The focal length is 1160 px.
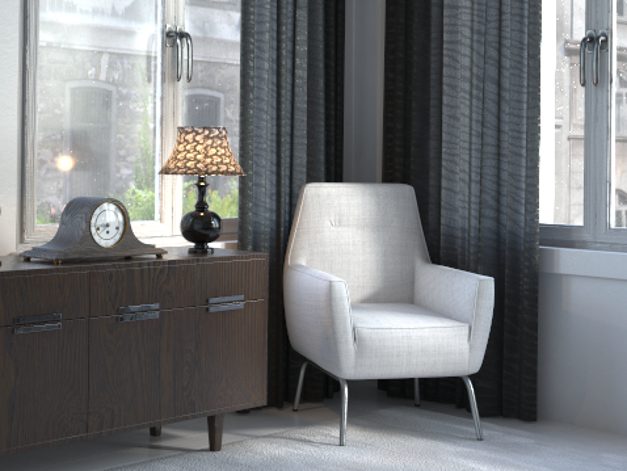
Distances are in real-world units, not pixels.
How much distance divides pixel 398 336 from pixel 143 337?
0.88m

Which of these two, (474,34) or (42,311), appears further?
(474,34)

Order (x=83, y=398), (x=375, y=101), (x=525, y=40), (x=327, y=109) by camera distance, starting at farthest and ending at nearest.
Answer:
(x=375, y=101), (x=327, y=109), (x=525, y=40), (x=83, y=398)

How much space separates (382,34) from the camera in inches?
184

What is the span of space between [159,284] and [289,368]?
3.62ft

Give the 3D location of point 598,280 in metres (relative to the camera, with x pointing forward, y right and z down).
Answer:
(4.07, 0.97, 0.15)

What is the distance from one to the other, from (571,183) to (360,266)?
31.7 inches

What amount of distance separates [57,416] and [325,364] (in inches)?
39.1

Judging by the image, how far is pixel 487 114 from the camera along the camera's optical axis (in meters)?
4.17

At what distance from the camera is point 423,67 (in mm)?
4415

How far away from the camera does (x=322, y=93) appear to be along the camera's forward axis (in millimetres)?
4331

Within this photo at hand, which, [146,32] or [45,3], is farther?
[146,32]

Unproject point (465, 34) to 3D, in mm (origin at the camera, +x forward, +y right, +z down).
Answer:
(4261, 554, -735)

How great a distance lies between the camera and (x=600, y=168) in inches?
161

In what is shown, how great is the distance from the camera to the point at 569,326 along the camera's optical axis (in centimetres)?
416

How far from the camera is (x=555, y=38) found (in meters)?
4.21

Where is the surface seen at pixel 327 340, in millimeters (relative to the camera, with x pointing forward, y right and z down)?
(3756, 42, 332)

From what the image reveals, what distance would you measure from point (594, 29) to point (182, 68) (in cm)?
144

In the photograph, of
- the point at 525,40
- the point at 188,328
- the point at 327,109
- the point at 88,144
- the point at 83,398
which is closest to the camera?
the point at 83,398

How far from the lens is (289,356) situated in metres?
4.36

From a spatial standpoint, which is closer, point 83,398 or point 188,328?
point 83,398

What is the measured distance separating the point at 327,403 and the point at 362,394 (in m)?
0.23

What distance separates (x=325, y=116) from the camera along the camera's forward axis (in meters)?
4.41
